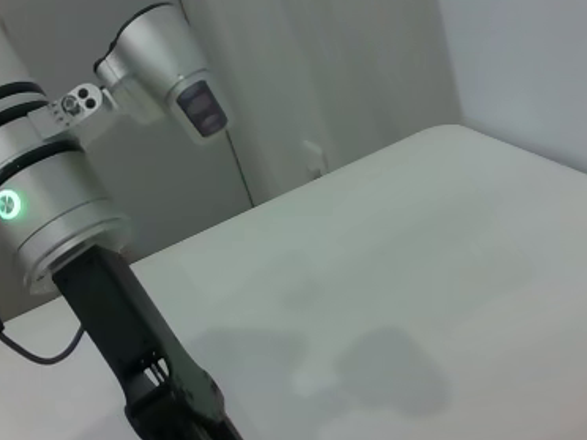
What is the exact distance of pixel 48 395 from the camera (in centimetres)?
68.6

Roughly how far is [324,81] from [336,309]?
0.87 meters

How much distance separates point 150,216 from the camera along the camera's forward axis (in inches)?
83.86

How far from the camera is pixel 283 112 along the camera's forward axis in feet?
5.73

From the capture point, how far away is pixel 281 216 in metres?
0.85

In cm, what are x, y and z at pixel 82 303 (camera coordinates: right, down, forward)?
(-9.4, 3.8, 42.5)

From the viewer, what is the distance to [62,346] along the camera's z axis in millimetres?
744

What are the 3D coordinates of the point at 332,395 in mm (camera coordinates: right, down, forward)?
(24, 111, 601)

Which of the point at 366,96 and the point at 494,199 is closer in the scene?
the point at 494,199

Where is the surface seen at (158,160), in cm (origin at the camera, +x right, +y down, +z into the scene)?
(-29.5, -13.1, 208.2)

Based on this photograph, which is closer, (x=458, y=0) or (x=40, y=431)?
(x=40, y=431)

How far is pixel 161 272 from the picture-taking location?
0.81 m

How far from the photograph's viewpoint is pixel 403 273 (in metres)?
0.71

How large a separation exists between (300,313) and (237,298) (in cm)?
6.5

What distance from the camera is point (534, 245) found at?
69.6 cm

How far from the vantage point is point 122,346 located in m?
0.42

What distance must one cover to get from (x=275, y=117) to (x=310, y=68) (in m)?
0.27

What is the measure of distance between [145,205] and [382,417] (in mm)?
1600

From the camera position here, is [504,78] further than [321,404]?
Yes

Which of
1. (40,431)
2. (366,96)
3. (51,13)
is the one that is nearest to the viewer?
(40,431)

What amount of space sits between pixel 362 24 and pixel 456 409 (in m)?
0.84

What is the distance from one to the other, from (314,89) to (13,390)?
0.95m

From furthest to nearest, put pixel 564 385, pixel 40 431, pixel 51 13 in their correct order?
pixel 51 13
pixel 40 431
pixel 564 385
